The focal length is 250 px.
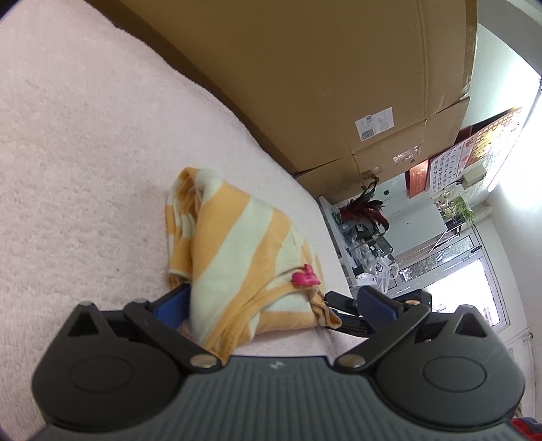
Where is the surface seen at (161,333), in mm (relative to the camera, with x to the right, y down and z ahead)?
(-39, 36, 73)

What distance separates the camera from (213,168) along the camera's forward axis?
0.262 meters

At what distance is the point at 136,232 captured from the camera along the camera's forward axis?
0.140 metres

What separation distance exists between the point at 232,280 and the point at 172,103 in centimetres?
20.6

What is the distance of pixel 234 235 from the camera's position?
0.162 meters

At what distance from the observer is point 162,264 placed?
149 millimetres

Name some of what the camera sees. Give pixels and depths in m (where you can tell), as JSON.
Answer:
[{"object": "bright window", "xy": [467, 288]}, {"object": "calendar", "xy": [447, 166], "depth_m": 0.846}, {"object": "red-leaved plant", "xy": [366, 207], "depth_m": 0.748}, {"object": "pink fleece blanket", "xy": [85, 152], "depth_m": 0.120}]

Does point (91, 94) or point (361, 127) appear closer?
point (91, 94)

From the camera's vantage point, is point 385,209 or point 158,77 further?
point 385,209

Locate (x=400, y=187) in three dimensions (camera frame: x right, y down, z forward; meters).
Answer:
(0.525, -0.161, 0.986)

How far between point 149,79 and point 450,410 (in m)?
0.313

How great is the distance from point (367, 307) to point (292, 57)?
34.4 cm

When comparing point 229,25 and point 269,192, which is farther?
point 269,192

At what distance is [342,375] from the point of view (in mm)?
56

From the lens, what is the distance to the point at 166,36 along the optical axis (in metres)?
0.232

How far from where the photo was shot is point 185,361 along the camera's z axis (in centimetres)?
6.1

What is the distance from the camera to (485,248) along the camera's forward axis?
1.773 meters

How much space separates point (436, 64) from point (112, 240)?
22.37 inches
